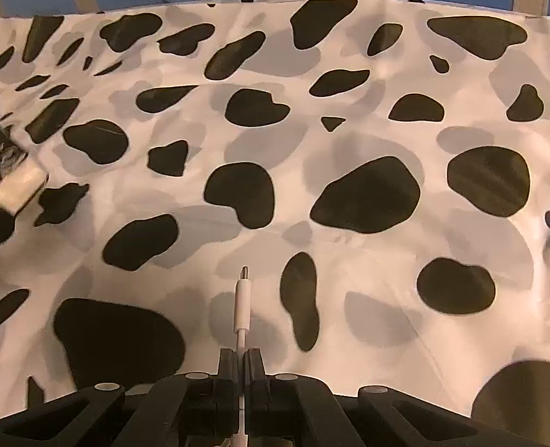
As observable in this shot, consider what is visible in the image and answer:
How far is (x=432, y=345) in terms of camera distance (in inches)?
8.59

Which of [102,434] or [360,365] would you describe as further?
[360,365]

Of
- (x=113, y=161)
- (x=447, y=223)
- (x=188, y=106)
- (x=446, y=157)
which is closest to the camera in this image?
(x=447, y=223)

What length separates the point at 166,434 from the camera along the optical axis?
6.7 centimetres

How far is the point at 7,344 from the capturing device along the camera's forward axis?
0.26 metres

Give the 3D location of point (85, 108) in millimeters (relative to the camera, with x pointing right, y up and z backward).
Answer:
(-209, 133, -414)

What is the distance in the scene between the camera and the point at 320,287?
0.854ft

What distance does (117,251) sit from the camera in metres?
0.30

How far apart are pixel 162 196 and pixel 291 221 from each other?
0.11 m

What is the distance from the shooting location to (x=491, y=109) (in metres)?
0.32

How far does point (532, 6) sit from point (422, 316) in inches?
15.01

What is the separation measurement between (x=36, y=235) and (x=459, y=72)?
1.365ft

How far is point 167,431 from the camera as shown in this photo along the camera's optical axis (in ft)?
0.22

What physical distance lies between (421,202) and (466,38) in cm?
22.5

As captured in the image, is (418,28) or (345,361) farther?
(418,28)

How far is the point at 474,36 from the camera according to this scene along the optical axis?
36.5cm

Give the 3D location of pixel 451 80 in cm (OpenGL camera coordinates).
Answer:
(16.9, 13.8, -34.9)

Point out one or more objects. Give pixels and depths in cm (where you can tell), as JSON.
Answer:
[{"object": "thin white cable", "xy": [241, 311]}, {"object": "sheet", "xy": [355, 98], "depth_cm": 37.8}]
